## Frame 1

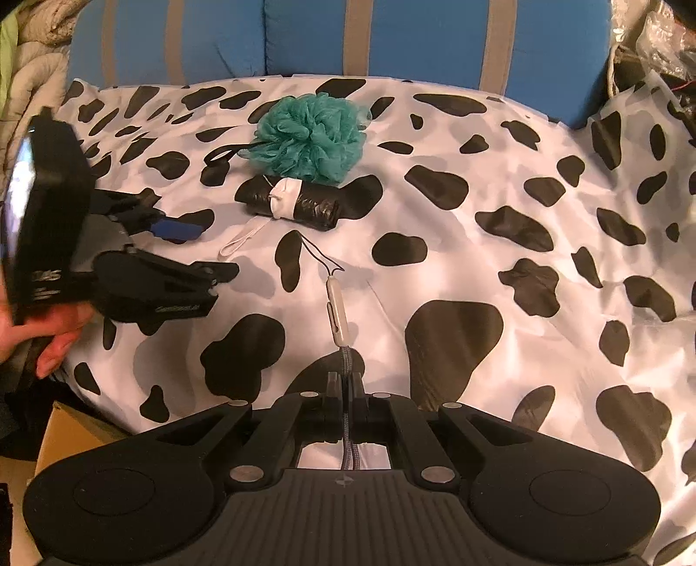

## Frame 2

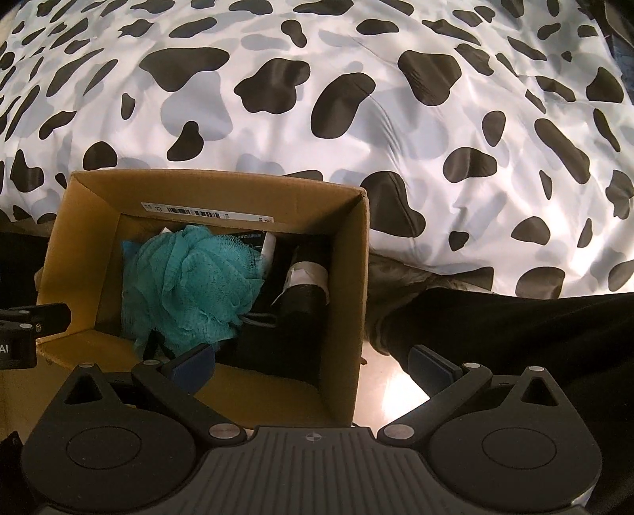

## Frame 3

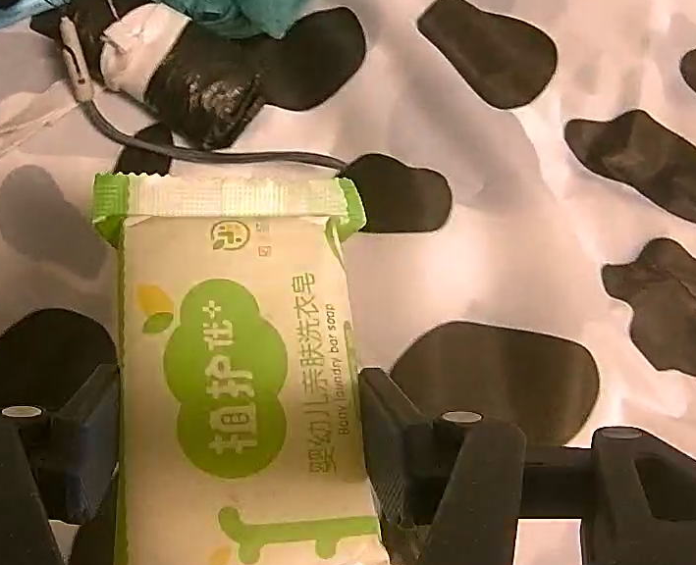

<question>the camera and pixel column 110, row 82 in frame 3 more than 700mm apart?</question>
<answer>No</answer>
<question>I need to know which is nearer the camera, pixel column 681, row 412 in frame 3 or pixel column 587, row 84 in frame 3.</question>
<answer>Pixel column 681, row 412 in frame 3</answer>
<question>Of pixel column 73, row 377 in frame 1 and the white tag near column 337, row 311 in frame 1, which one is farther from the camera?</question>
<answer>Pixel column 73, row 377 in frame 1</answer>
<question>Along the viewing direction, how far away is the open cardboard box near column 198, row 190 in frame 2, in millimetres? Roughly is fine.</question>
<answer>Around 209mm</answer>
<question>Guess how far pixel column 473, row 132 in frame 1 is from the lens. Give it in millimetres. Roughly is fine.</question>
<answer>Around 354mm</answer>
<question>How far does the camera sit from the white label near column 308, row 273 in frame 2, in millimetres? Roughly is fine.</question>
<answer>Around 240mm</answer>
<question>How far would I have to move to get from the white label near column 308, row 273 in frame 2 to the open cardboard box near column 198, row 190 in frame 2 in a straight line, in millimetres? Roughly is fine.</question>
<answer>Around 109mm</answer>
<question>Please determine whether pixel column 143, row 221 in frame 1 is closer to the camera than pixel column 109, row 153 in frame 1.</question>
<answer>Yes</answer>
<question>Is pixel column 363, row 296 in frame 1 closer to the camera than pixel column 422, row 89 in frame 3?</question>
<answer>Yes</answer>
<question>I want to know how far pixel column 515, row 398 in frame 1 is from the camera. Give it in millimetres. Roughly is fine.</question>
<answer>Around 210mm</answer>
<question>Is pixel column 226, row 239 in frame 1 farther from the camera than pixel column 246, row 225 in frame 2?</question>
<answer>Yes</answer>
